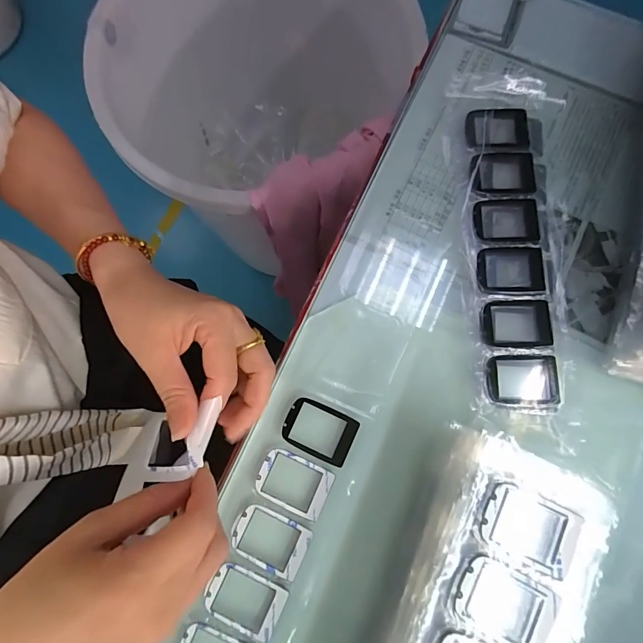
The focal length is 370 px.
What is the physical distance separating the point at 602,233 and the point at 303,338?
26.3 cm

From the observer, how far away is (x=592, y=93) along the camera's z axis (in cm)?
33.3

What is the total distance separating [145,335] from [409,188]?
0.764 ft

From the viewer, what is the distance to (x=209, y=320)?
0.735ft

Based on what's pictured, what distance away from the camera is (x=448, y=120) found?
317 mm

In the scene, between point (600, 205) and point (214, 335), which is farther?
point (600, 205)

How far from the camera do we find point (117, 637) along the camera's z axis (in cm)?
17.8

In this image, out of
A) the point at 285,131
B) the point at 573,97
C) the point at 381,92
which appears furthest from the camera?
the point at 285,131

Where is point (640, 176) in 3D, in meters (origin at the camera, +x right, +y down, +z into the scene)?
(0.261, -0.119, 0.304)

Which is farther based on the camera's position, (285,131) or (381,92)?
(285,131)

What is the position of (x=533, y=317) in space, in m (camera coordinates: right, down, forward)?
(0.164, -0.003, 0.288)

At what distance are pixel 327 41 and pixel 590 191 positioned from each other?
25.12 inches

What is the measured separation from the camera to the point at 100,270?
0.242 meters

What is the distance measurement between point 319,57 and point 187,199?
1.581ft

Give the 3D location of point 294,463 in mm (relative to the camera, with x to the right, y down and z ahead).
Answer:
(-19, 103, 269)

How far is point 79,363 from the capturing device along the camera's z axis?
1.073 ft

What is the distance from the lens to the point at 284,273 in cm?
66.2

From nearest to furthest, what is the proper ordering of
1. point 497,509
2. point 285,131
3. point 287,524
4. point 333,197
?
point 497,509 → point 287,524 → point 333,197 → point 285,131

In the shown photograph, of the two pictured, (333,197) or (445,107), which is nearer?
(445,107)

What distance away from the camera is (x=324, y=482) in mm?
266

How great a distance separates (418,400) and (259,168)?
2.807 feet

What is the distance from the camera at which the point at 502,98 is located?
31.6cm

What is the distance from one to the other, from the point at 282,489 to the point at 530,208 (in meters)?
0.292
